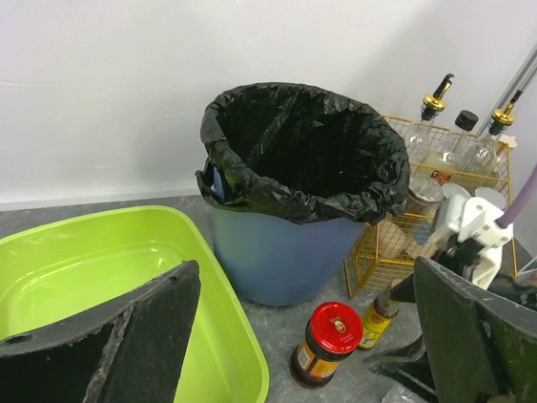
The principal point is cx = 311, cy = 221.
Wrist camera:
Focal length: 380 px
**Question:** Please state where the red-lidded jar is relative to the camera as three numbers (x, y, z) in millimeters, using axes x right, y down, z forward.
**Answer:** (27, 130, 445)

